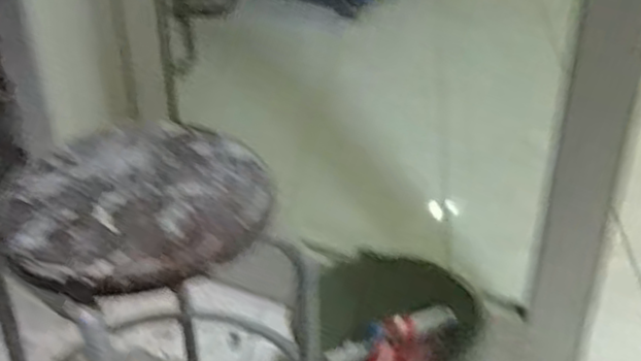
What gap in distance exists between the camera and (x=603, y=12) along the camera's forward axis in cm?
82.3

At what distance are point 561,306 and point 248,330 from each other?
0.452 m

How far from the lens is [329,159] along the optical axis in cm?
172.8

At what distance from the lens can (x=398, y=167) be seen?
171.0cm

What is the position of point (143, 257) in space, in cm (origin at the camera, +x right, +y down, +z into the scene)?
(-14.4, 6.2, 58.9)

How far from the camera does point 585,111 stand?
0.891 m

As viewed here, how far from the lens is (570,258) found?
996 millimetres

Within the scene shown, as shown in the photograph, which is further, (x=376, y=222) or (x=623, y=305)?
(x=376, y=222)

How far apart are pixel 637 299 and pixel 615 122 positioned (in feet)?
1.396

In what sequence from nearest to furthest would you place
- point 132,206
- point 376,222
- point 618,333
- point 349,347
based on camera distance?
point 132,206
point 349,347
point 618,333
point 376,222

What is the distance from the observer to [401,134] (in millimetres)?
1691

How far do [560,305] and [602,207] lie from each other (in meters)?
0.155

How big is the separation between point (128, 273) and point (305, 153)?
115.6cm

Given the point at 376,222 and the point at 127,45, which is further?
the point at 376,222

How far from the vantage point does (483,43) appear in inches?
94.23

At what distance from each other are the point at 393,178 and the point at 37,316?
910mm

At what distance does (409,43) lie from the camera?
2.310 m

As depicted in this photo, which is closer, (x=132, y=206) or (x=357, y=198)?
(x=132, y=206)

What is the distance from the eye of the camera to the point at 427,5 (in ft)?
8.048

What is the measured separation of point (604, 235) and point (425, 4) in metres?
1.625

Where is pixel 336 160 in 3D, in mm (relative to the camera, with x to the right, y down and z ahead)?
(31, -48, 1723)

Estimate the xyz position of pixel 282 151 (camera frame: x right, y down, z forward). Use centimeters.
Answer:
(-9.3, -7.0, 173.1)

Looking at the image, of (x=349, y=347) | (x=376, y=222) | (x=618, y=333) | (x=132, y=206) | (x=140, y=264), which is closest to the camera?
(x=140, y=264)
